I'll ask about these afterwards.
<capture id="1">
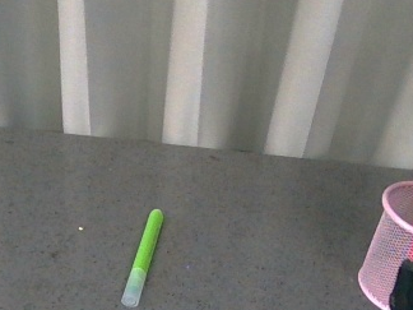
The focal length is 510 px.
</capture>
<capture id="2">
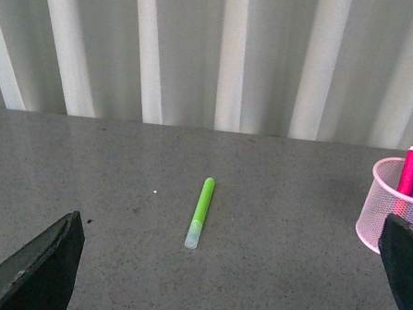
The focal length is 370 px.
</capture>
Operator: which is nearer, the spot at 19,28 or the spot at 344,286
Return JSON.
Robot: {"result": "spot at 344,286"}
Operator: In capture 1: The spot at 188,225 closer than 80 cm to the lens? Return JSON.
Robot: {"result": true}
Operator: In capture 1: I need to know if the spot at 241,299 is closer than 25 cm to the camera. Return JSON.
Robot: {"result": false}
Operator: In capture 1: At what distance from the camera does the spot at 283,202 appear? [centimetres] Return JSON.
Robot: {"result_cm": 62.4}
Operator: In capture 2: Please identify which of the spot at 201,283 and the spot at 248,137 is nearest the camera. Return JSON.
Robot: {"result": "spot at 201,283"}
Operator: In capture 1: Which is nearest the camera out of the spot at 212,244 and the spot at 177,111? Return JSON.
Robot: {"result": "spot at 212,244"}
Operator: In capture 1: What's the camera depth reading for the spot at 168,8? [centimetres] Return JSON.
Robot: {"result_cm": 63.7}
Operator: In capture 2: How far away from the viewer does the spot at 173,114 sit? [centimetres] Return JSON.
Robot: {"result_cm": 72.0}
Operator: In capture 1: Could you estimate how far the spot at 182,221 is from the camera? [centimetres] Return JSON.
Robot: {"result_cm": 56.6}
